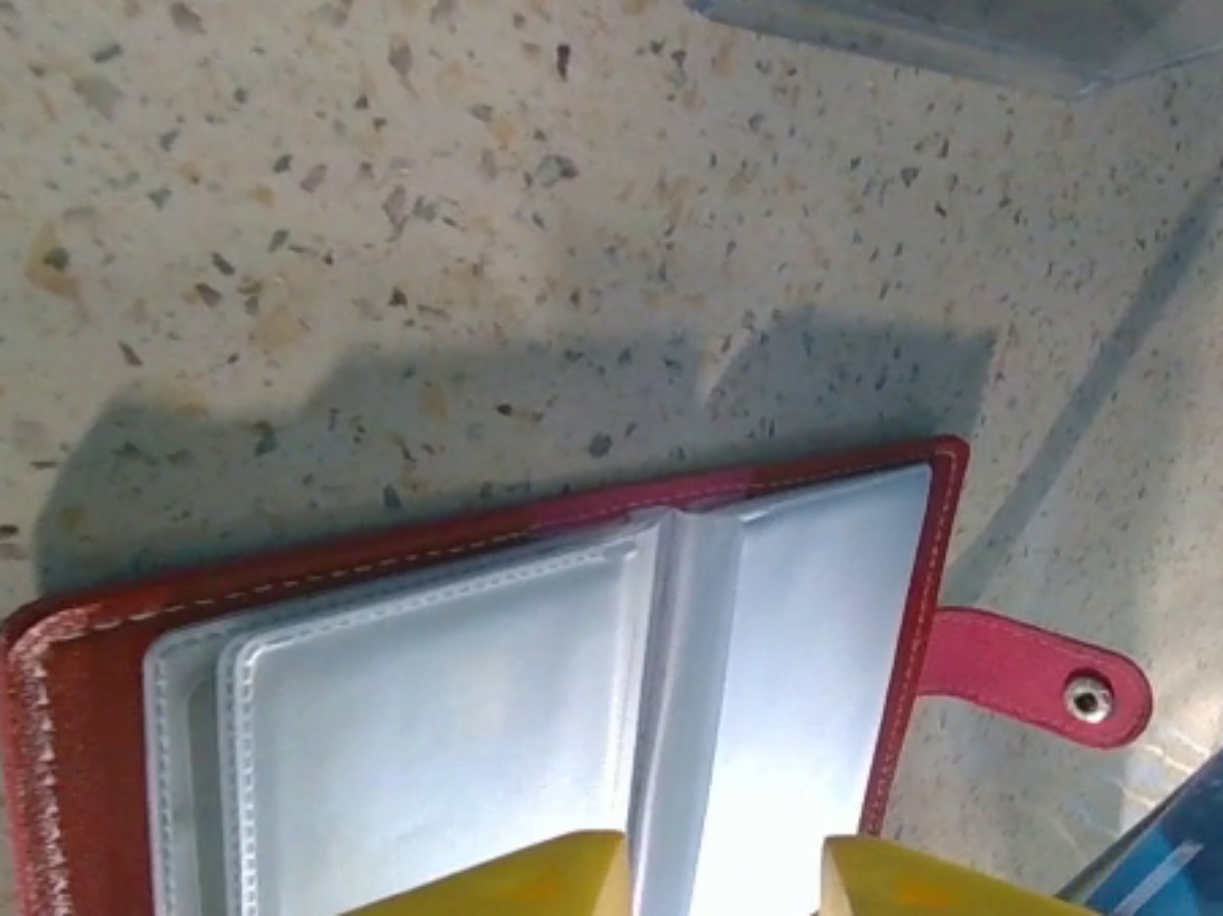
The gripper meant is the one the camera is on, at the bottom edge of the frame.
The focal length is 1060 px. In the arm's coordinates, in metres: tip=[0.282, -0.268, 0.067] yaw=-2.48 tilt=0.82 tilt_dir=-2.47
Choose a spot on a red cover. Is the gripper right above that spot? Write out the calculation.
Red cover: at (66, 650)
Where the gripper would land: (429, 675)
Error right in the picture ≈ -0.034 m
Error up in the picture ≈ 0.019 m
Picture right, in the arm's axes = (cos(yaw), sin(yaw)) = (cos(-2.48), sin(-2.48)) = (-0.789, -0.614)
Picture up, in the arm's axes = (-sin(yaw), cos(yaw)) = (0.614, -0.789)
Move = error right × picture right + error up × picture up = -0.034 × (-0.789, -0.614) + 0.019 × (0.614, -0.789) = (0.038, 0.006) m
Goal = tip + move = (0.282, -0.268) + (0.038, 0.006) = (0.320, -0.262) m
Length of the move = √(0.038² + 0.006²) = 0.038 m
Lined up (within 0.02 m)? 0.038 ≥ 0.02, so no
